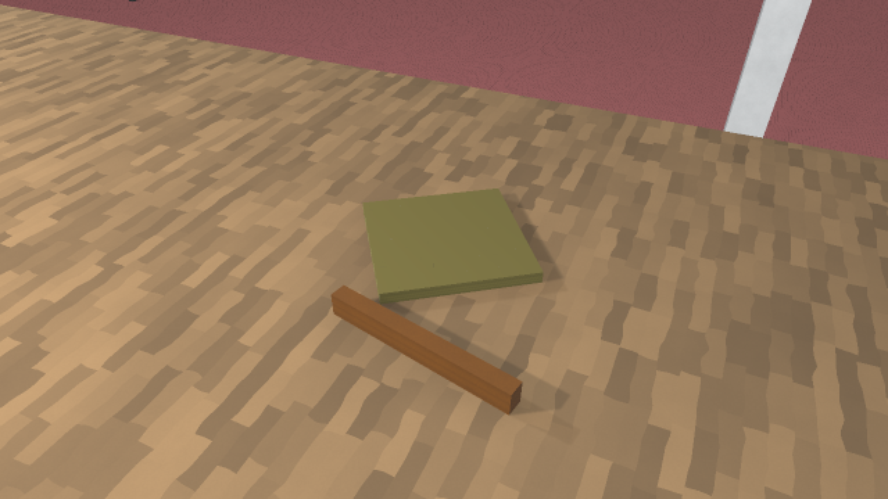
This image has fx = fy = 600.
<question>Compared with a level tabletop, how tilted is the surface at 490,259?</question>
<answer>0 degrees</answer>
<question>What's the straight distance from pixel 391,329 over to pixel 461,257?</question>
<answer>6.7 cm</answer>
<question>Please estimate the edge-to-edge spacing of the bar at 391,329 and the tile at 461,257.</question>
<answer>1.0 cm</answer>
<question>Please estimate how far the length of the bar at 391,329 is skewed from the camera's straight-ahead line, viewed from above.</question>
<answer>53 degrees</answer>
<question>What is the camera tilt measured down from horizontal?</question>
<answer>37 degrees</answer>
